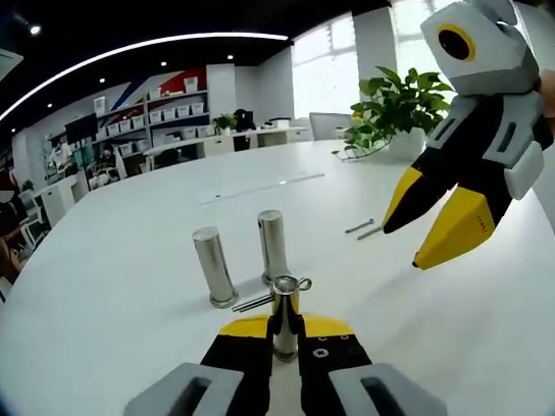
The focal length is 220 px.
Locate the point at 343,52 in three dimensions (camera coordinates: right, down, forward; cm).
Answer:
(107.4, -261.1, 280.2)

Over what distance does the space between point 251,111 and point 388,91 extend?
140.81 inches

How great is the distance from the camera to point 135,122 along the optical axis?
394.6cm

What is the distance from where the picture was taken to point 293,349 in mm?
111

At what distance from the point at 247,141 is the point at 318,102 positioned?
154.5 centimetres

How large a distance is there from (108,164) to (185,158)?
5.789ft

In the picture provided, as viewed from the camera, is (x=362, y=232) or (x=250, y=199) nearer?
(x=362, y=232)

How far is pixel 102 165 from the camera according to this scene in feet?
10.871

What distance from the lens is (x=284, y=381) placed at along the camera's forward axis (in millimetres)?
100

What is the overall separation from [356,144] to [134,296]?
2.217 feet

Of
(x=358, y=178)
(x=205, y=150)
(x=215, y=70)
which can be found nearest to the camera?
(x=358, y=178)

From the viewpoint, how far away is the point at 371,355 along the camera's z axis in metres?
0.109

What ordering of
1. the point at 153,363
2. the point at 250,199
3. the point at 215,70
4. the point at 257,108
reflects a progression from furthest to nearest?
the point at 257,108, the point at 215,70, the point at 250,199, the point at 153,363

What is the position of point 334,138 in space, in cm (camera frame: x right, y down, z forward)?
(45.6, -57.1, 165.6)

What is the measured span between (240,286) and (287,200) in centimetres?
20.9

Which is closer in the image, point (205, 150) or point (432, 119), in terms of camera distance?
point (432, 119)

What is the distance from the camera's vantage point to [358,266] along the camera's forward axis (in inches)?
7.77

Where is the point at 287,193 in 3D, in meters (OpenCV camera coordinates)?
(0.018, -0.028, 0.405)

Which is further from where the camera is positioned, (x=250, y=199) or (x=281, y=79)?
(x=281, y=79)

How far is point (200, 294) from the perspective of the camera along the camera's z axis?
0.176 m

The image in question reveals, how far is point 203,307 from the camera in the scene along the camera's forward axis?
0.161 meters

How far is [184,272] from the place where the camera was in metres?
0.206

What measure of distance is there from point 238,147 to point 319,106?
5.607ft
